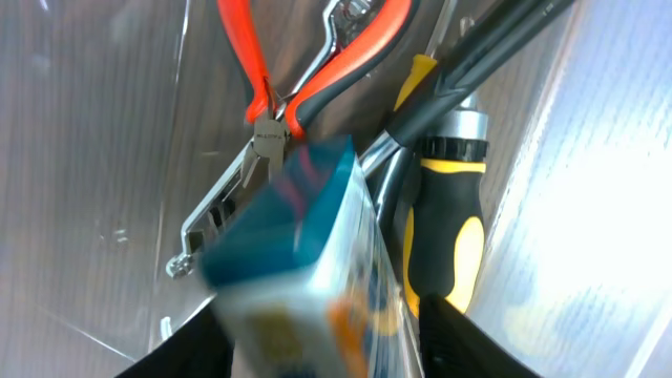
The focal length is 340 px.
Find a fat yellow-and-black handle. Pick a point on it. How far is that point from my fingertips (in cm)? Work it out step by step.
Where the fingertips would meet: at (334, 310), depth ≈ 9.5 cm
Fat yellow-and-black handle: at (444, 237), depth ≈ 11.6 cm
Forward = object depth − fingertip depth = 11.6 − 9.5 = 2.1 cm
Right of the fingertips ≈ 3.7 cm
Down from the fingertips ≈ -1.7 cm
Distance = √(forward² + right² + down²) = √(2.1² + 3.7² + (-1.7)²) = 4.6 cm
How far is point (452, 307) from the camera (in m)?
0.082
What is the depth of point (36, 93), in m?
0.189
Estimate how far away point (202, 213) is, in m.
0.165
